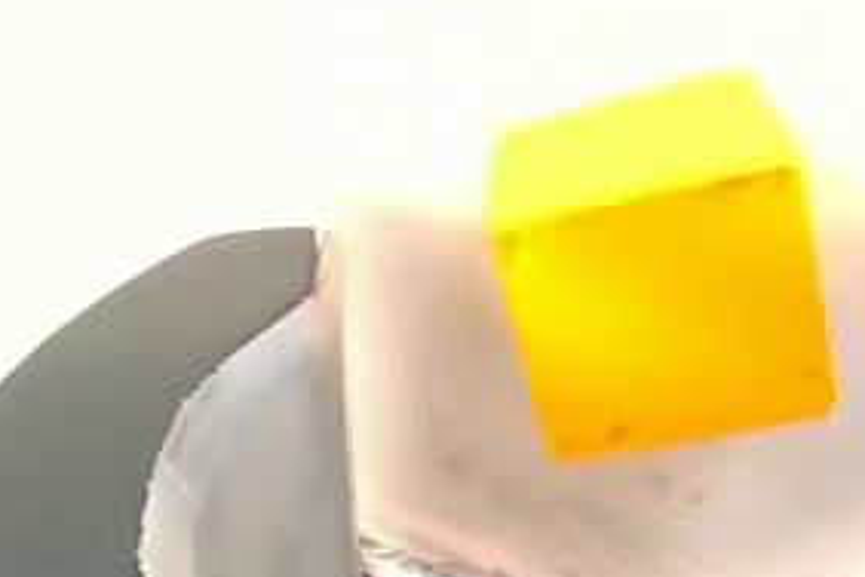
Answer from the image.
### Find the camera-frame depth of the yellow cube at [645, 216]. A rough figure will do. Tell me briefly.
Somewhere near 15 cm.

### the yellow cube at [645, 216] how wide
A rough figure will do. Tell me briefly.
4 cm, roughly.

